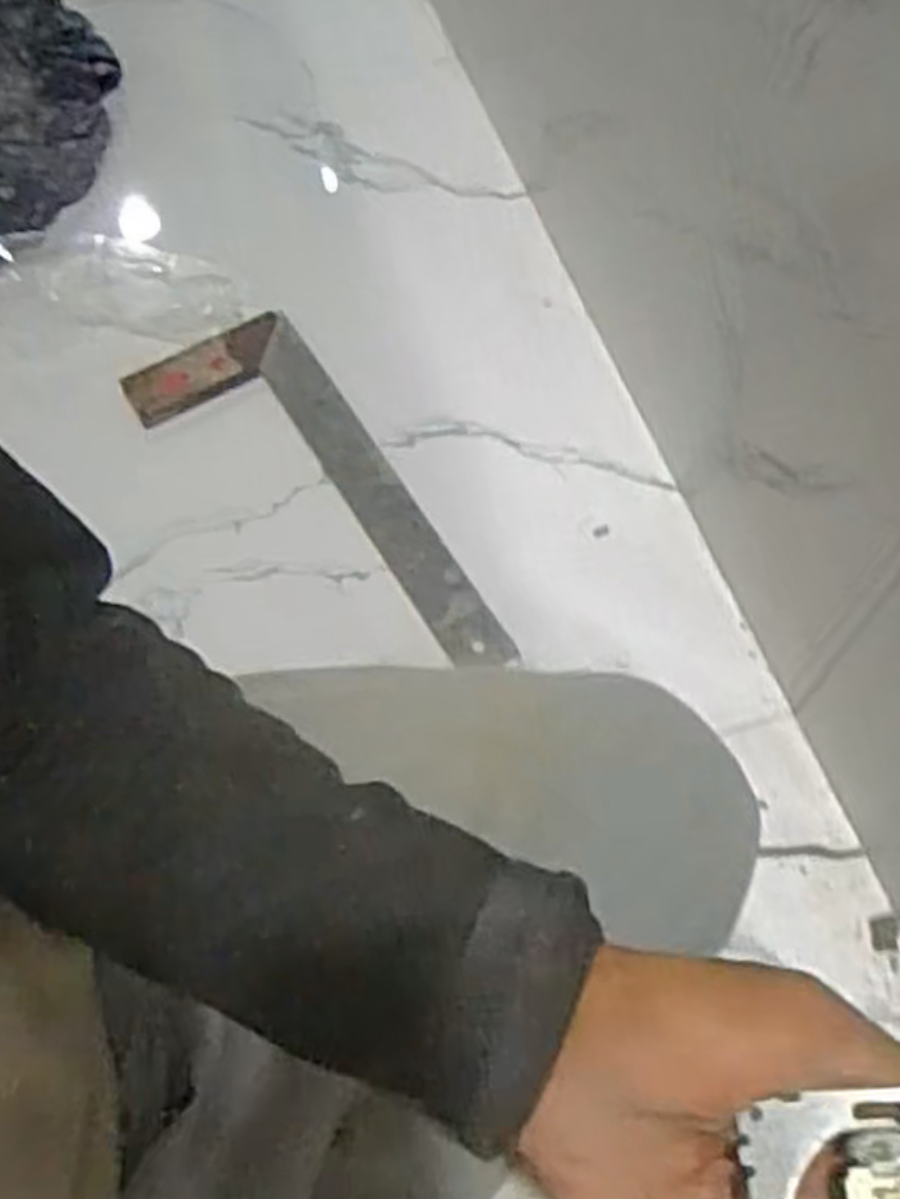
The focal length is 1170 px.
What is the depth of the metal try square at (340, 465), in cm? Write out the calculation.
Endpoints: (220, 331), (459, 666)
Real span ≈ 26.3 cm
Span in the image = √((459 − 220)² + (666 − 331)²) = 412 px
Distance from the camera = focal length × real span ÷ span in the image = 1170 × 26.3 ÷ 412 = 74.7 cm
